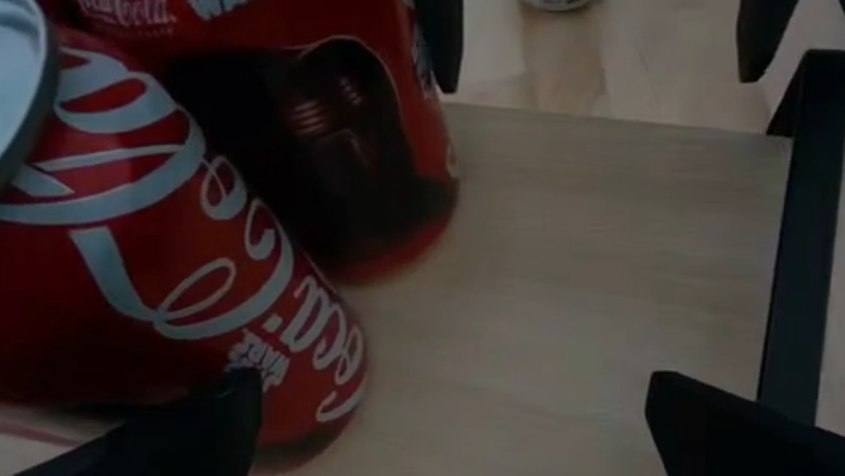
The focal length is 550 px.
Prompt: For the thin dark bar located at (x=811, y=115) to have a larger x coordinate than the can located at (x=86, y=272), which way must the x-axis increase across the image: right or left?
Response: right

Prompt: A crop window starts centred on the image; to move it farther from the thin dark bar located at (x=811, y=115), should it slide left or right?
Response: left

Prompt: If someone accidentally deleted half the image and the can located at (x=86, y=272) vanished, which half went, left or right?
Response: left

